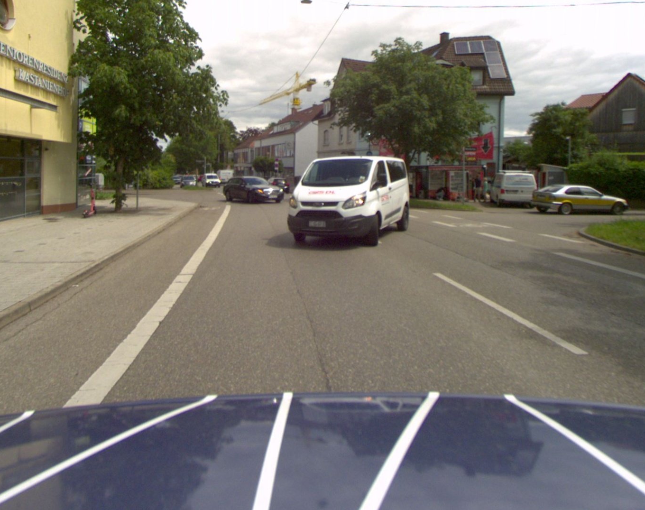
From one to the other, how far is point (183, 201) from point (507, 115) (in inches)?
894

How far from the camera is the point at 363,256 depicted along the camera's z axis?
29.8 ft

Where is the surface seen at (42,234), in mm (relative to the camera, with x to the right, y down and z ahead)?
(-7925, -569, 11648)

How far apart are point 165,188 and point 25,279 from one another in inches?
1328

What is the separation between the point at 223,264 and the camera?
27.0ft

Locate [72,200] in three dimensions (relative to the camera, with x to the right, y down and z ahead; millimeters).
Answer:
(-10911, -2301, 17786)

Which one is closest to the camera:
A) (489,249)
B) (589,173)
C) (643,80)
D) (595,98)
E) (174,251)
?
(174,251)

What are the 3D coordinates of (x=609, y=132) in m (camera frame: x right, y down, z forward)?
(20.48, -8.95, 31.72)

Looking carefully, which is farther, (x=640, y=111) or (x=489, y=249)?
(x=640, y=111)

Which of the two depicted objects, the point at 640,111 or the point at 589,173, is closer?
the point at 589,173

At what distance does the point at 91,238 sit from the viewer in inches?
436

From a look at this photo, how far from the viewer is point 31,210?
15.0 metres

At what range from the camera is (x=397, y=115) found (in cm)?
2208

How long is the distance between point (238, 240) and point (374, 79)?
15.4 metres

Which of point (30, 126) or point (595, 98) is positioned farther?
point (595, 98)

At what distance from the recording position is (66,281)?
675cm

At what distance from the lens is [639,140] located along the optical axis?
100ft

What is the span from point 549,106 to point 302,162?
32.7 meters

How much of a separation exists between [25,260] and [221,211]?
1116 centimetres

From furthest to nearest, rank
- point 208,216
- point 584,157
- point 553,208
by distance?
point 584,157, point 553,208, point 208,216

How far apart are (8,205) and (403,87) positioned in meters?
19.9

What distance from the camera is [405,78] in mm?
22740

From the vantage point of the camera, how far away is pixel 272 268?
25.9 ft
